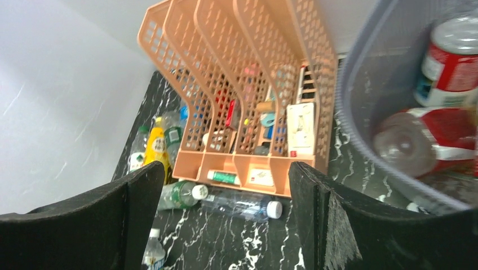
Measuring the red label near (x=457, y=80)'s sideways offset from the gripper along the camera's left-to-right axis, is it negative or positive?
positive
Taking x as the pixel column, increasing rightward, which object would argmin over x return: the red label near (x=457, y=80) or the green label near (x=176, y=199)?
the green label
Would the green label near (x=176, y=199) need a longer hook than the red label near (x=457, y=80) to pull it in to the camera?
yes
